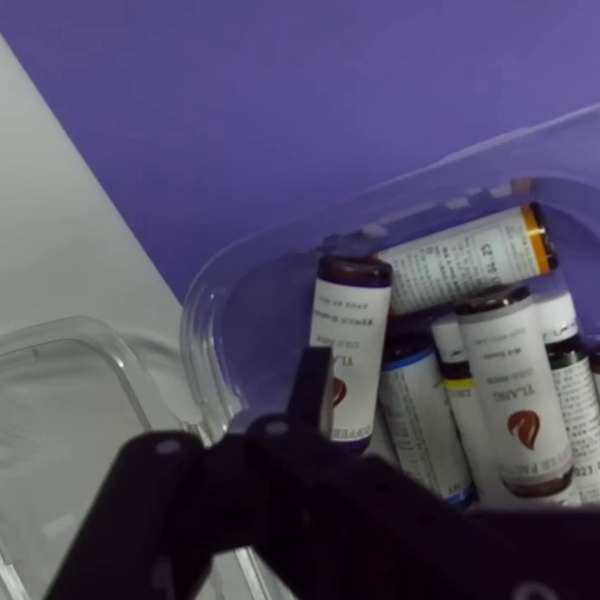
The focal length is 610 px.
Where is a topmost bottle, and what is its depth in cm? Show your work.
Pixel: (520, 391)
Endpoints: (481, 409), (556, 391)
Size in pixels = sqrt((556 - 481)**2 + (409 - 391)**2) = 77 px
Actual size ~ 2.3 cm
Depth = focal length * actual size / size in pixels = 610 * 2.3 / 77 = 18.2 cm
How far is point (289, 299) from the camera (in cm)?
23.6
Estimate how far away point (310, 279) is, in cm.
23.2
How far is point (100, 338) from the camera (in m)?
0.257
